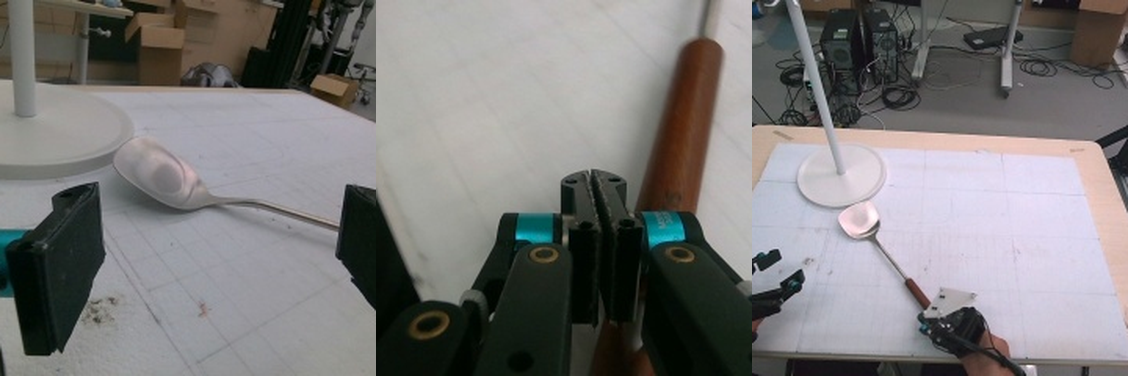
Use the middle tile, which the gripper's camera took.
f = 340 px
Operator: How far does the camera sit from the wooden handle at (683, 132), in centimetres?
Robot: 12.1 cm
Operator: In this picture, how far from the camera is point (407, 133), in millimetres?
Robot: 131 mm
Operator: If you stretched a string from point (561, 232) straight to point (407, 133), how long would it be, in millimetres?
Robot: 85 mm
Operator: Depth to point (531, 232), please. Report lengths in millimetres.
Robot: 81 mm
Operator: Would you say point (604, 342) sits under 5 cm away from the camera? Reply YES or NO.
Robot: NO
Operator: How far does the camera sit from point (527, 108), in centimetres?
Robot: 13.8 cm
